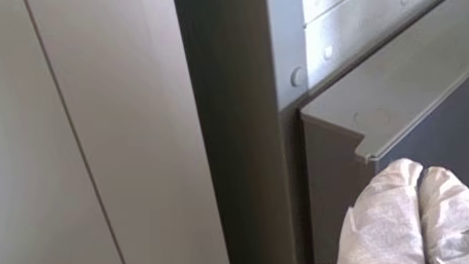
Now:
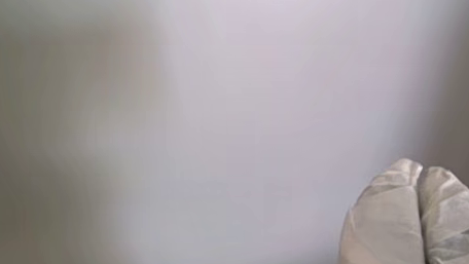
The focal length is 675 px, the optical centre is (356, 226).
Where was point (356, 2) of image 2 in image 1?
out of view
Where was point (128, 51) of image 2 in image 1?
out of view
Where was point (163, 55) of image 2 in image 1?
out of view
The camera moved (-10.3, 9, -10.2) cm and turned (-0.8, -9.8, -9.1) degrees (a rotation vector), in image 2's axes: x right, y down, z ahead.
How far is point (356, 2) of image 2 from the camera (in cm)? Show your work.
Match in image 1: out of view, so can't triangulate
Depth by eye ≈ 37.9 cm
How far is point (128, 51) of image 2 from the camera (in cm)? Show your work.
Match in image 1: out of view, so can't triangulate
Depth by eye ≈ 35.3 cm
